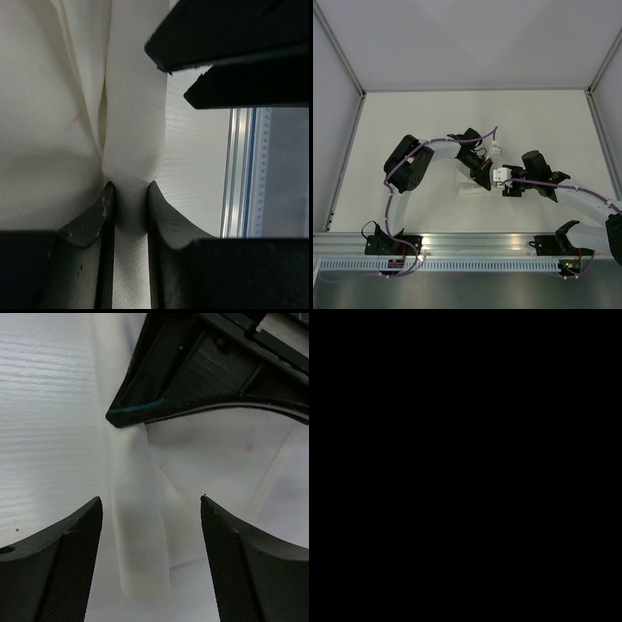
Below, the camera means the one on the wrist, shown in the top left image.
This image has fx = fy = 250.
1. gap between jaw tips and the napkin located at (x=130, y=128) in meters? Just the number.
0.036
